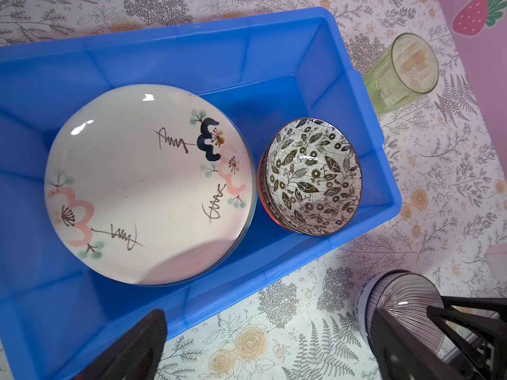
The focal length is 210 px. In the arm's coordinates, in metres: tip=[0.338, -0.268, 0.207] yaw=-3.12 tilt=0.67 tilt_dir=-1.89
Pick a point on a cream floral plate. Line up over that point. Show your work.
Cream floral plate: at (150, 176)
Where the gripper would land: (238, 277)
Error right in the picture ≈ -0.092 m
Error up in the picture ≈ 0.098 m
Picture right, in the arm's axes = (cos(yaw), sin(yaw)) = (cos(-3.12), sin(-3.12)) = (-1.000, -0.022)
Picture up, in the arm's axes = (-sin(yaw), cos(yaw)) = (0.022, -1.000)
Move = error right × picture right + error up × picture up = -0.092 × (-1.000, -0.022) + 0.098 × (0.022, -1.000) = (0.094, -0.096) m
Goal = tip + move = (0.338, -0.268) + (0.094, -0.096) = (0.432, -0.364) m
Distance to move = √(0.094² + (-0.096)²) = 0.134 m
Lined up before moving (within 0.02 m)? 0.134 ≥ 0.02, so no
